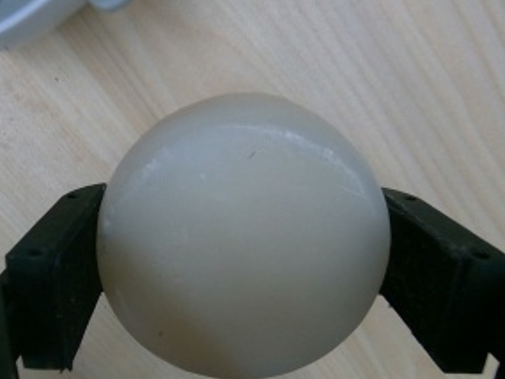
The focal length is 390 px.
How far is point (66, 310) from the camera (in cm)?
7.0
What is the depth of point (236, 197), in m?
0.07
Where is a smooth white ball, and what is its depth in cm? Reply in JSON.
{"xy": [245, 225], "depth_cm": 7.7}
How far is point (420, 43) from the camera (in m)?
0.18
